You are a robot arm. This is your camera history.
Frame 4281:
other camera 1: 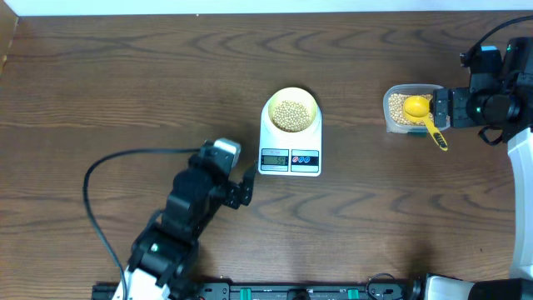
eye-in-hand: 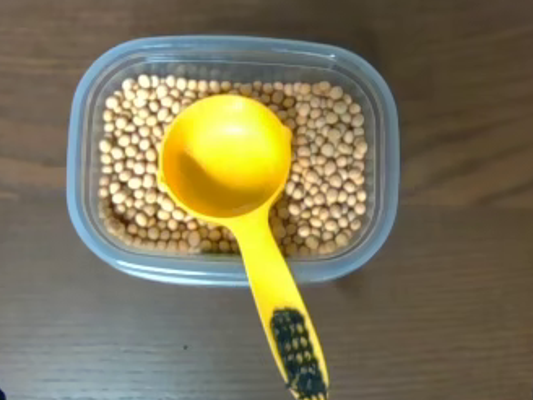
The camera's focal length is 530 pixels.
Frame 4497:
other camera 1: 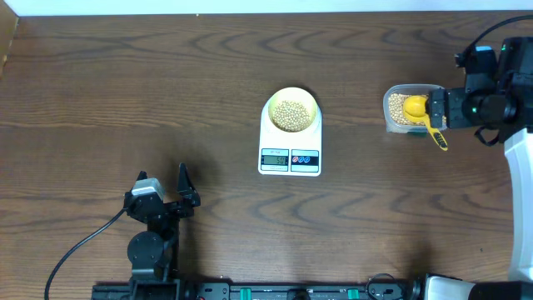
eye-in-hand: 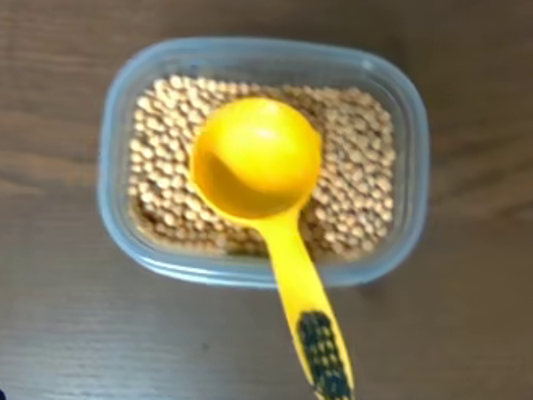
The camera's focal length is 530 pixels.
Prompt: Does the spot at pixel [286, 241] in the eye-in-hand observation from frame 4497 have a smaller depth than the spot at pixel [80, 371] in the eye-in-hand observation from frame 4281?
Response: Yes.

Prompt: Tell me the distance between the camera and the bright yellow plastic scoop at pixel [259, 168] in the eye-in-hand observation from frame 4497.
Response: 27.2 centimeters.

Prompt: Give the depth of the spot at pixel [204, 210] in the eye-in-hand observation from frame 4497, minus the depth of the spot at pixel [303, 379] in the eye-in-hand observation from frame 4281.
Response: 4.1 centimeters.

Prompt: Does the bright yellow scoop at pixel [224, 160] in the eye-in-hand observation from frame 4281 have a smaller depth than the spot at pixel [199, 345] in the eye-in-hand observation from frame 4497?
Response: Yes.

